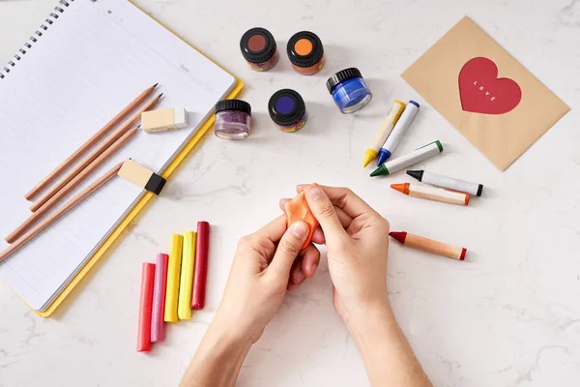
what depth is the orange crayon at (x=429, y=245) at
76.3 cm
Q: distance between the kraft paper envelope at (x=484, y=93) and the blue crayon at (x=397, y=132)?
10.9 cm
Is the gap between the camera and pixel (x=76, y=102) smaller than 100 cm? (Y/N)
Y
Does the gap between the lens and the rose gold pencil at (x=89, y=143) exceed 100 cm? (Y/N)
N
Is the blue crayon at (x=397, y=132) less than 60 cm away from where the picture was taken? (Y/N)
N
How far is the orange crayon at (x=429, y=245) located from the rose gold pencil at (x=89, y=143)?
40.1 cm
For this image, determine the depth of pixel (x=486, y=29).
82.3 cm
